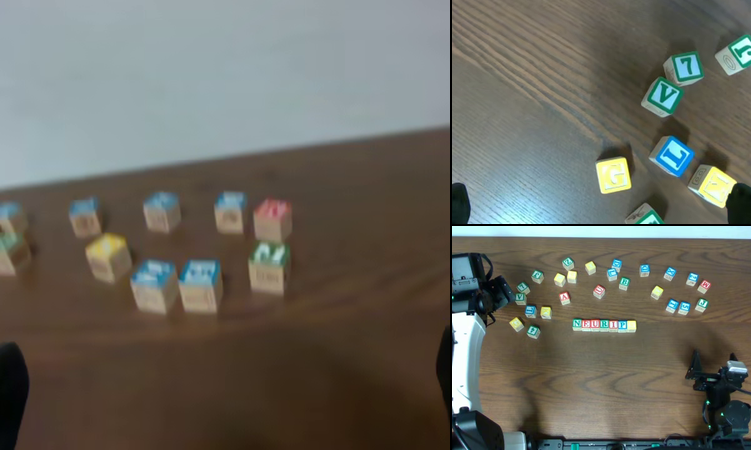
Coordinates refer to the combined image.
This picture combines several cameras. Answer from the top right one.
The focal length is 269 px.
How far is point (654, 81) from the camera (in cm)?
30.9
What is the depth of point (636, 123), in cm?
30.1
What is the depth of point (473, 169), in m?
0.287
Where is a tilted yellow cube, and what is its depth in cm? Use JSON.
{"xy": [713, 185], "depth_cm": 26.4}
